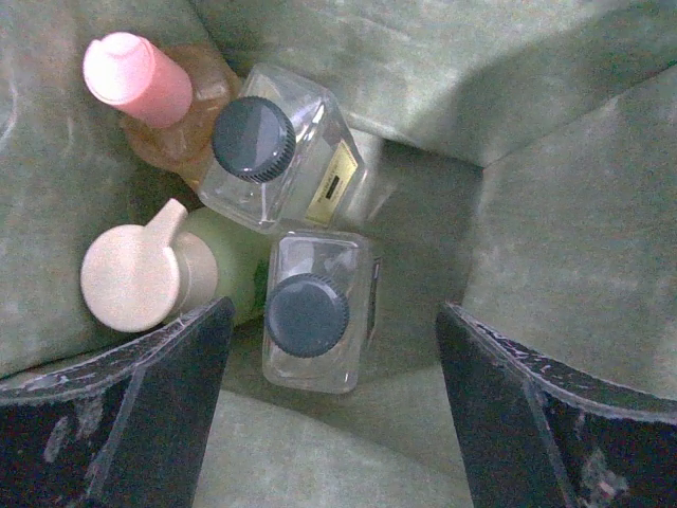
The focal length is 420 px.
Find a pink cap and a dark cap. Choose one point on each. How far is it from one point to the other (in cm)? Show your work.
Pink cap: at (138, 80), depth ≈ 16.1 cm
Dark cap: at (254, 139), depth ≈ 17.7 cm
Offset in the image plane ≈ 4.7 cm
Depth offset = 17.7 - 16.1 = 1.6 cm
Total distance = √(offset in the image plane² + depth offset²) = √(4.7² + 1.6²) = 5.0 cm
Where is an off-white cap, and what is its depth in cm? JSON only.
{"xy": [132, 278], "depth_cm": 18.3}
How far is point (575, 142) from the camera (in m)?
0.231
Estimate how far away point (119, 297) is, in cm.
18.4
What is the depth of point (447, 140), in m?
0.292
